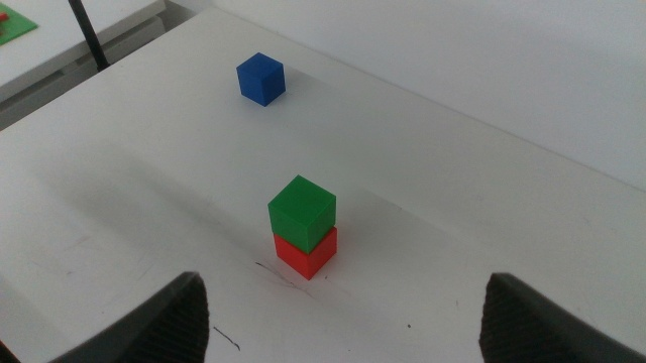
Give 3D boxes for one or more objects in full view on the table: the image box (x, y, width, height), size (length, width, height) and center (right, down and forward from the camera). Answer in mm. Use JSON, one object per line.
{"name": "red cube", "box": [274, 227, 63, 53], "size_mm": [69, 36, 47], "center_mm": [-16, 84, 503]}

